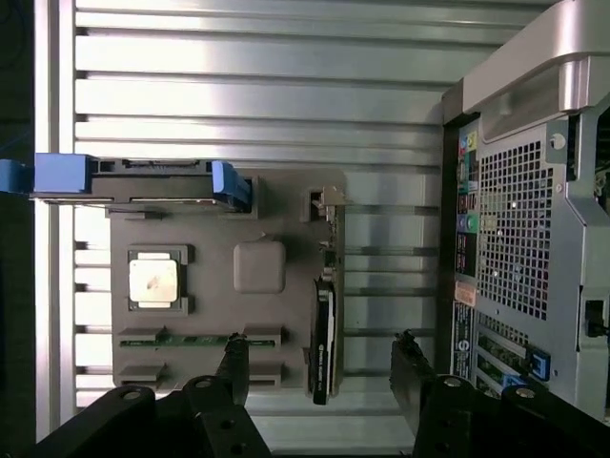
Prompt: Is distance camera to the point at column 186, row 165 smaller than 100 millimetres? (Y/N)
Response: N

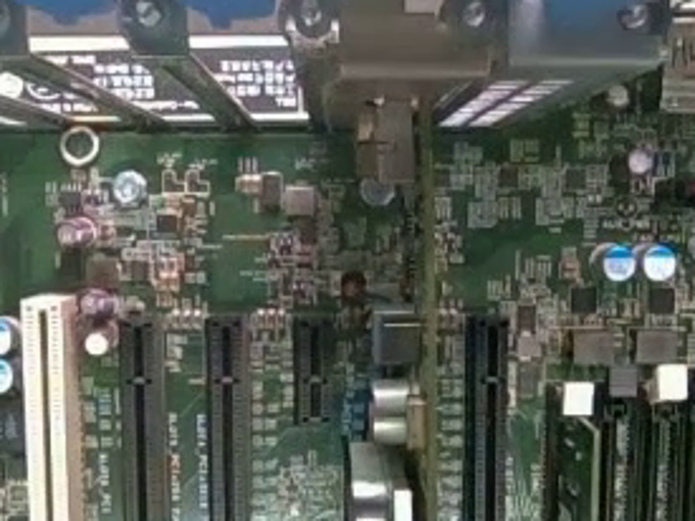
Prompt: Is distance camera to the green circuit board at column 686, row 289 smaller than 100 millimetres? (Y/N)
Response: N

